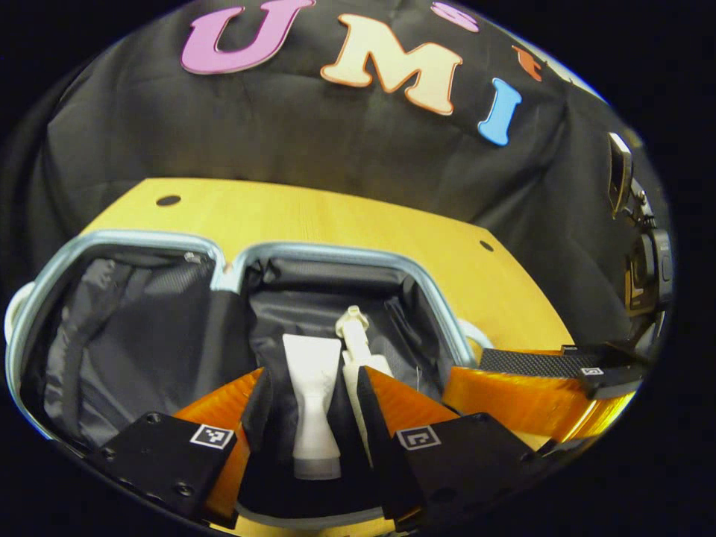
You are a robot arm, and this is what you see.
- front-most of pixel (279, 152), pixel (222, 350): Pixel (222, 350)
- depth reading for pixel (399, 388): 114 mm
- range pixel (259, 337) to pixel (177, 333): 84 mm
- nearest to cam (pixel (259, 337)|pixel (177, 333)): Pixel (177, 333)
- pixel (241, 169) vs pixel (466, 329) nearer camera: Pixel (466, 329)
